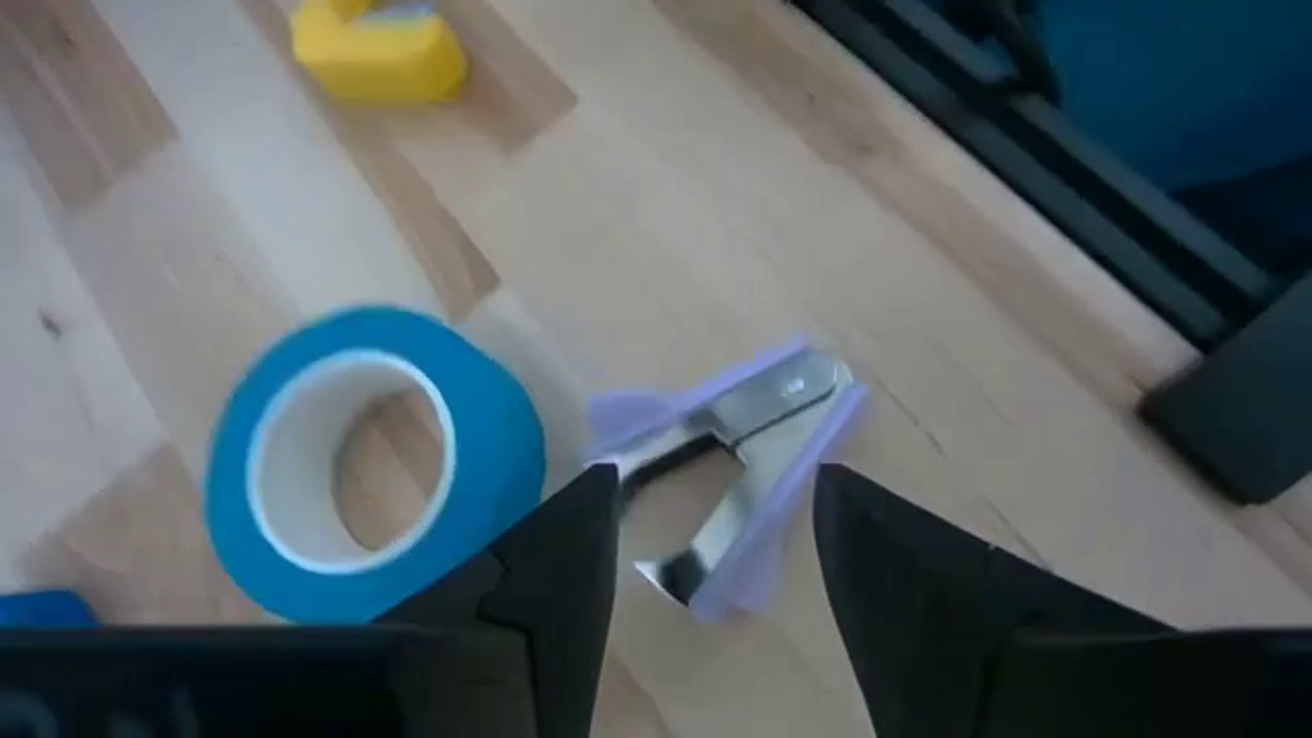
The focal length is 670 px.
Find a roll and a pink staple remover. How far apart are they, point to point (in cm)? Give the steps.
Roll: at (376, 351), depth: about 13.0 cm
Pink staple remover: at (775, 406), depth: about 13.2 cm
Gap across the image: about 7.9 cm
Depth gap = 13.2 - 13.0 = 0.2 cm
Straight-line distance = sqrt(gap across the image^2 + depth gap^2) = sqrt(7.9^2 + 0.2^2) = 7.9 cm
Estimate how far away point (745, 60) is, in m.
0.16
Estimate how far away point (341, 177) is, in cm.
17.2
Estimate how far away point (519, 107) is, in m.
0.17
